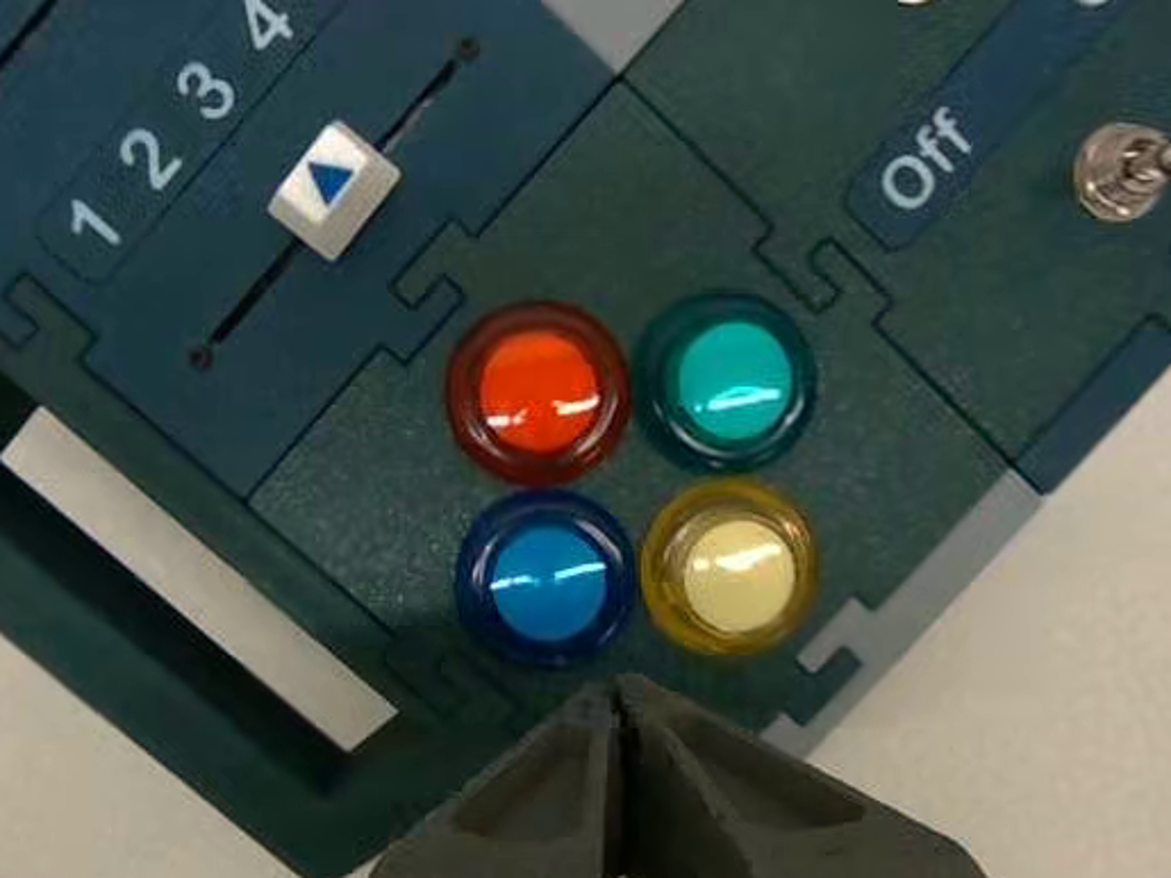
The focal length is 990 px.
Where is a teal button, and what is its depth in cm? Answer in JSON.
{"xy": [735, 365], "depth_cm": 17.0}
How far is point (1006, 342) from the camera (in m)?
0.18
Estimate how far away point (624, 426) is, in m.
0.18
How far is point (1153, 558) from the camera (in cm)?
27.6
